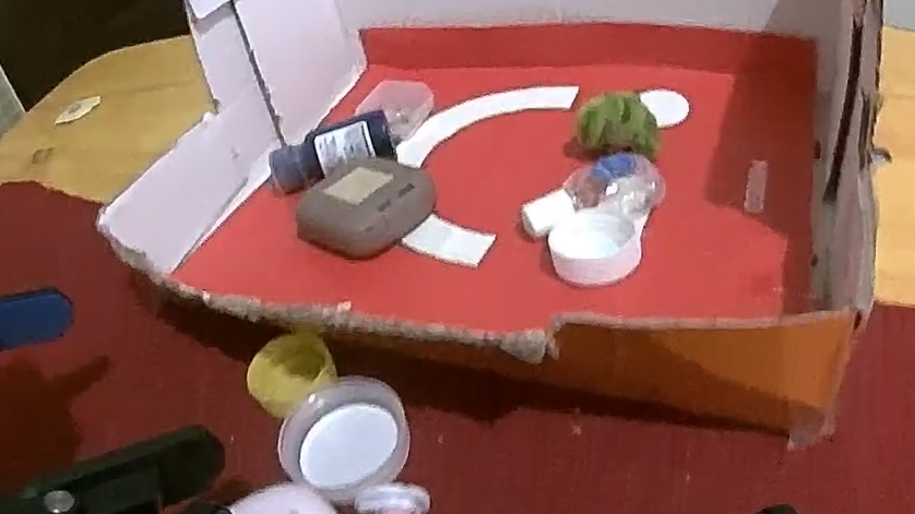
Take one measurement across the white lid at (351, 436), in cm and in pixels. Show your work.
Physical size ~ 4.2 cm
Opposite edges: (285, 472), (402, 409)
Apparent size = sqrt((402 - 285)**2 + (472 - 409)**2) = 133 px
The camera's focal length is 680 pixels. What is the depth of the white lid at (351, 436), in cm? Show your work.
Depth = focal length * physical size / apparent size = 680 * 4.2 / 133 = 21.5 cm
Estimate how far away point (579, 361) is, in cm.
17.7
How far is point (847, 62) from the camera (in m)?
0.21
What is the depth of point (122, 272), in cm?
30.3
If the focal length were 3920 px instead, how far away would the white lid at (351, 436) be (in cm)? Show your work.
Depth = focal length * physical size / apparent size = 3920 * 4.2 / 133 = 123.8 cm
